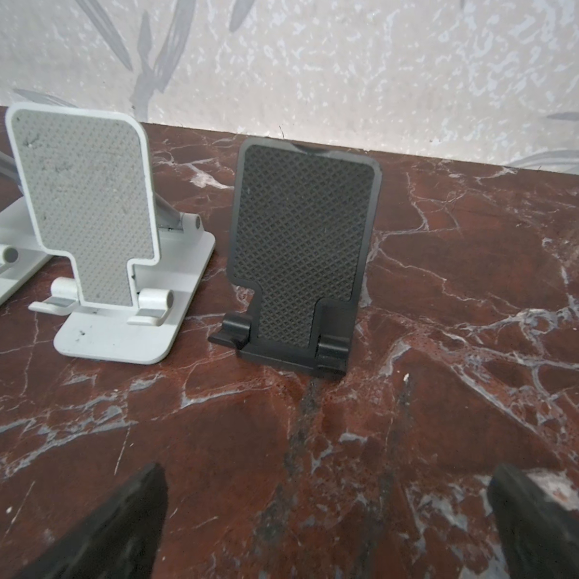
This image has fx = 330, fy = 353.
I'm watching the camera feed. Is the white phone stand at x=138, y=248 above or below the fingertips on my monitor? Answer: Above
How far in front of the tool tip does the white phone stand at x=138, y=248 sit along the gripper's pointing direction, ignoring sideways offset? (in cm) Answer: Around 10.1 cm
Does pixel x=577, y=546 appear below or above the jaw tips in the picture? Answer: Below
